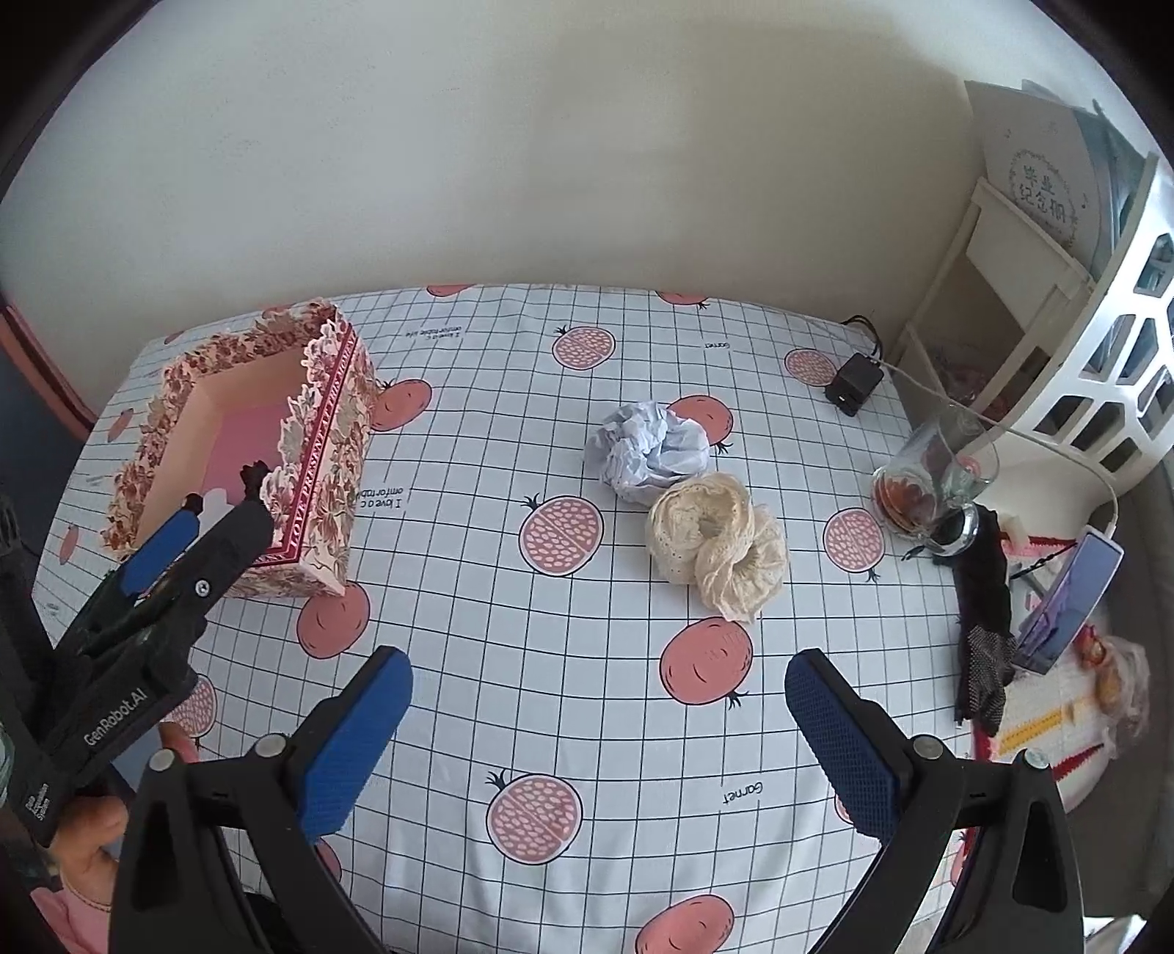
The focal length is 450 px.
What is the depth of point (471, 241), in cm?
50.4
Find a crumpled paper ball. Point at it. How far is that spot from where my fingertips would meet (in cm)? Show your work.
Where the fingertips would meet: pixel (596, 641), depth ≈ 12.9 cm
Crumpled paper ball: pixel (649, 450), depth ≈ 32.5 cm
Ahead = object depth - fingertip depth = 32.5 - 12.9 = 19.6 cm
Right of the fingertips ≈ 4.0 cm
Down from the fingertips ≈ -8.5 cm
Distance = sqrt(ahead^2 + right^2 + down^2) = sqrt(19.6^2 + 4.0^2 + (-8.5)^2) = 21.7 cm
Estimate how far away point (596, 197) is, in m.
0.44
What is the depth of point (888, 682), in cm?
29.9
